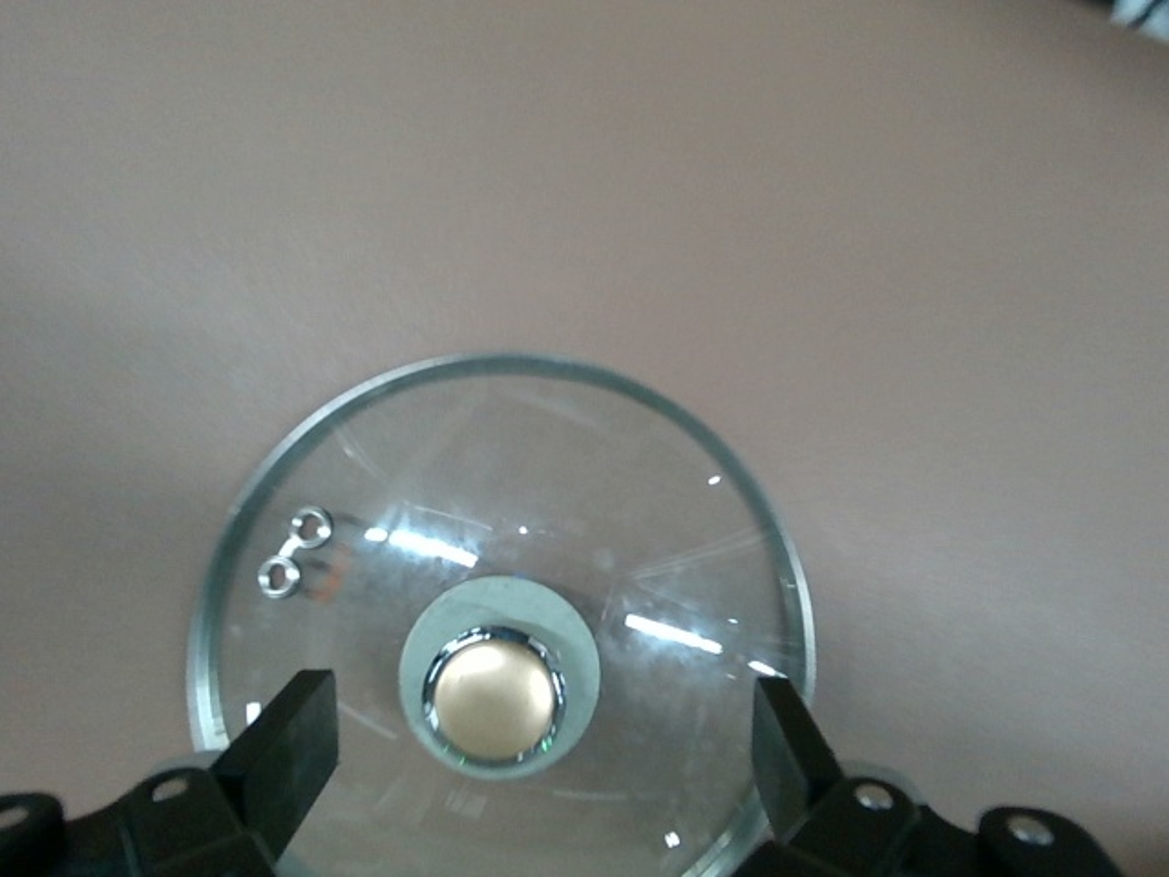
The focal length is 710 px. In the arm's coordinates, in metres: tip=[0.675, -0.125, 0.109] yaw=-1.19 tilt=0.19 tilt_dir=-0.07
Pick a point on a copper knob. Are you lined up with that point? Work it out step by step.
Copper knob: pixel (494, 695)
Going straight down, the gripper lands at: (543, 661)
Error right in the picture ≈ -0.015 m
Error up in the picture ≈ -0.009 m
Picture right, in the arm's axes = (cos(yaw), sin(yaw)) = (cos(-1.19), sin(-1.19)) = (0.372, -0.928)
Picture up, in the arm's axes = (-sin(yaw), cos(yaw)) = (0.928, 0.372)
Move = error right × picture right + error up × picture up = -0.015 × (0.372, -0.928) + (-0.009) × (0.928, 0.372) = (-0.014, 0.011) m
New position = tip + move = (0.675, -0.125) + (-0.014, 0.011) = (0.661, -0.114) m
Length of the move = √((-0.014)² + 0.011²) = 0.018 m
Lined up (within 0.02 m)? 0.018 < 0.02, so yes
